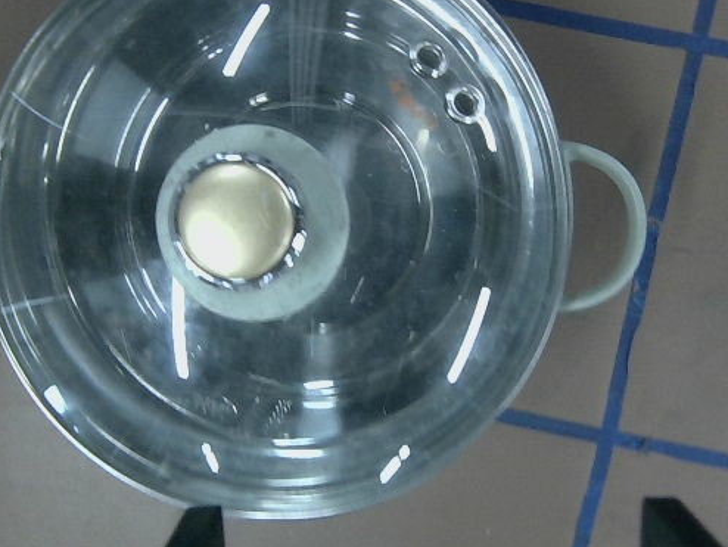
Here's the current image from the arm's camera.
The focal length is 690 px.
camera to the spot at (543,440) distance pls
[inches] I'd say 16.4 in.
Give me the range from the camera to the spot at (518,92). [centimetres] The camera is 27.4 cm from the spot at (518,92).
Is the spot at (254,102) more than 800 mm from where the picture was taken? Nope.
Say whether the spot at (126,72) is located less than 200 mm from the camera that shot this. Nope.
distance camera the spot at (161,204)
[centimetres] The depth is 24.5 cm.
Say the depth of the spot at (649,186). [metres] Estimated at 0.398 m.
